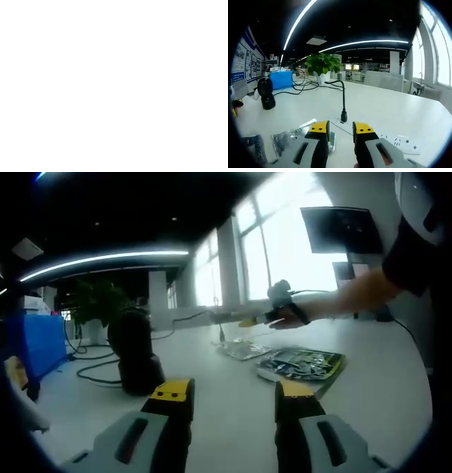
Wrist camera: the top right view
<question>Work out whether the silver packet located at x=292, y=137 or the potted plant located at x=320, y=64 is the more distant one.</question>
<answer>The potted plant is more distant.</answer>
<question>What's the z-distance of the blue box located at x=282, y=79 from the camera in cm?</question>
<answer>It's roughly 45.5 cm from the lens.</answer>
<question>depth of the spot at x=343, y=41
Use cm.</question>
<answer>367.9 cm.</answer>
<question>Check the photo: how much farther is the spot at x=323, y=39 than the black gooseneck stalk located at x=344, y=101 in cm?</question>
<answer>The spot at x=323, y=39 sits 295.3 cm further back.</answer>
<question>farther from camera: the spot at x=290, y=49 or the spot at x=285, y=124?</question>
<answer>The spot at x=290, y=49 is more distant.</answer>
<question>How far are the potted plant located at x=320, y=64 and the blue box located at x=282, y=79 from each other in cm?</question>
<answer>The distance is about 36.6 cm.</answer>
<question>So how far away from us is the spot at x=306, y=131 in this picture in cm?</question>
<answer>It's roughly 15.1 cm from the lens.</answer>
